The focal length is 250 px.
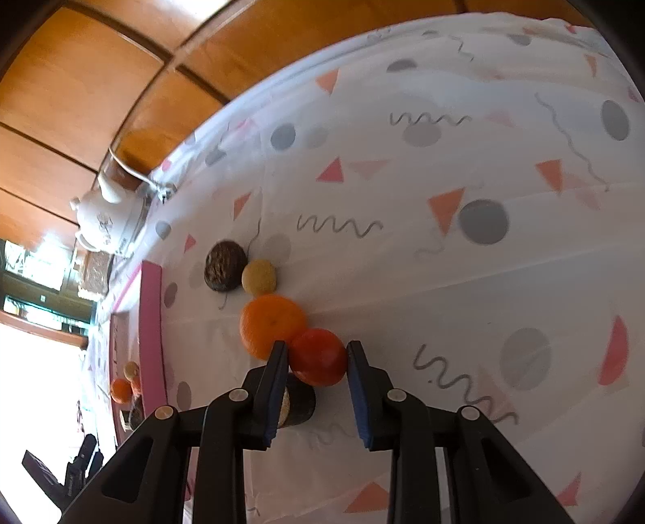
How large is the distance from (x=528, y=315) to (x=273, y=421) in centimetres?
12.5

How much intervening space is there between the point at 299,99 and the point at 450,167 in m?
0.163

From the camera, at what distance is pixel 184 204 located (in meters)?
0.287

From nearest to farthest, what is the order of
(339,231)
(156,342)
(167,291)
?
1. (339,231)
2. (156,342)
3. (167,291)

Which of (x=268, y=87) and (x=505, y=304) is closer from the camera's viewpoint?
(x=505, y=304)

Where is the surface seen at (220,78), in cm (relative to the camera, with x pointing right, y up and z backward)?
(-15.0, 28.3, -27.9)

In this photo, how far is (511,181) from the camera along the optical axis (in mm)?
115

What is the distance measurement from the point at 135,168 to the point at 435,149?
58.2 centimetres

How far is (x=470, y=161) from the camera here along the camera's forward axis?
0.134 meters

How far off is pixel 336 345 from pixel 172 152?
470 mm

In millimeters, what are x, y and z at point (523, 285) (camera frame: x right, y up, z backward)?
(103, -10, -97)

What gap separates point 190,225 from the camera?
0.902 ft

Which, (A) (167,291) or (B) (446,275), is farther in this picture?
(A) (167,291)

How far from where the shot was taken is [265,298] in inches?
5.54

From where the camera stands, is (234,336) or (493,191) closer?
(493,191)

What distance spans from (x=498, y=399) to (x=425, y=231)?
0.101m

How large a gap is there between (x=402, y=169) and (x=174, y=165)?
1.404ft

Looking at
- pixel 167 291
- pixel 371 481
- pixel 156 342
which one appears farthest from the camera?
pixel 167 291

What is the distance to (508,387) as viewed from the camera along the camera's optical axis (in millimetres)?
84

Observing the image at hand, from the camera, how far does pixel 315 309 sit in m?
0.155

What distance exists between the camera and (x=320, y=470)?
0.358 feet

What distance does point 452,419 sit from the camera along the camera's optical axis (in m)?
0.063

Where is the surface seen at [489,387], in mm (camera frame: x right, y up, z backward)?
(82, -59, -90)
